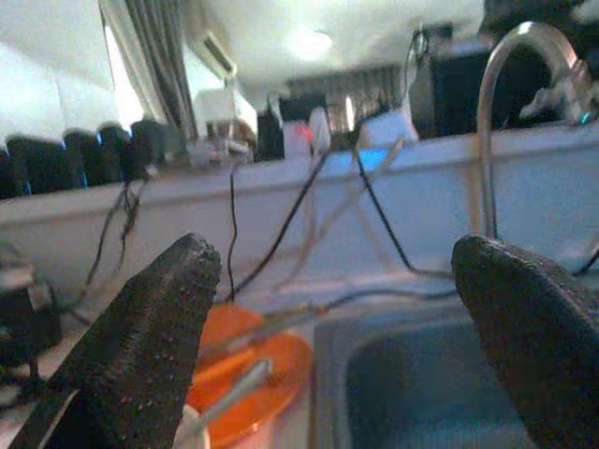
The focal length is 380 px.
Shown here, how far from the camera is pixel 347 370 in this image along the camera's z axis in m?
0.432

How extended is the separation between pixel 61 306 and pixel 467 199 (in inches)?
26.44

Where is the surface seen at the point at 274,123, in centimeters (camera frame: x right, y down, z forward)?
(-5.0, -17.3, 64.1)

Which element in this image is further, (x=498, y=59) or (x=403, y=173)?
(x=403, y=173)

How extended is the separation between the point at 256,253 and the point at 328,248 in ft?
0.369

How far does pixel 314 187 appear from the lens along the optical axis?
0.571 meters

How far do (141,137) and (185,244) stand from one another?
2.054ft

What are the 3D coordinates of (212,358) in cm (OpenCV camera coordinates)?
(-9.3, 13.5, 38.3)

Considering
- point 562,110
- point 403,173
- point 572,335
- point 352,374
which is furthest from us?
point 403,173

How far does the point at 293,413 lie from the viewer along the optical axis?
351 millimetres

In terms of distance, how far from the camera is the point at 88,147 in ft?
2.195

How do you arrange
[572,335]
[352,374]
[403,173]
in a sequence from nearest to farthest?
1. [572,335]
2. [352,374]
3. [403,173]

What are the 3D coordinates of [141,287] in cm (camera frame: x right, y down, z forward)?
(-3.1, 1.2, 7.2)

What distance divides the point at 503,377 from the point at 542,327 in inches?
0.75

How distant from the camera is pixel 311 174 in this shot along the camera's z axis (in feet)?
1.845

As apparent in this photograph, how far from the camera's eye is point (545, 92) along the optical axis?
13.88 inches

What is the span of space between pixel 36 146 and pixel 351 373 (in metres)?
0.661

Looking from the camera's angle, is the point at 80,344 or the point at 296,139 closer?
the point at 80,344

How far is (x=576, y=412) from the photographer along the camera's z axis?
6.0cm

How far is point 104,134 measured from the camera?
657 mm

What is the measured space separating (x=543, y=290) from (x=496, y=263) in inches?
0.53

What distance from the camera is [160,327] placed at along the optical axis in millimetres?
69

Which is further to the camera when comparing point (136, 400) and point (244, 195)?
point (244, 195)
